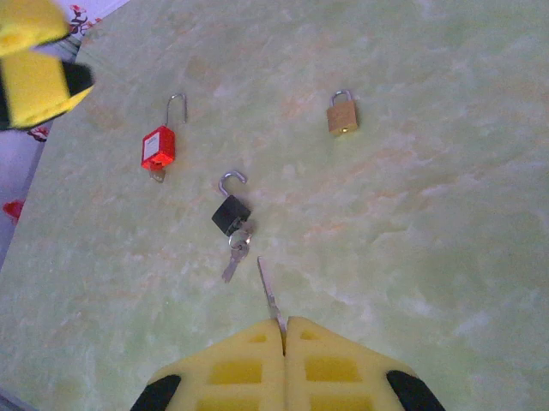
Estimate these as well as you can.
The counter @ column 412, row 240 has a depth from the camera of 231 millimeters.
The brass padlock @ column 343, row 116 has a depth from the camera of 284 millimeters.
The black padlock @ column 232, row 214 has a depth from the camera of 311 millimeters.
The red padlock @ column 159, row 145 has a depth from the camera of 400 millimeters.
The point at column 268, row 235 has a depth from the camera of 299 millimeters.
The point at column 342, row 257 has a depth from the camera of 255 millimeters.
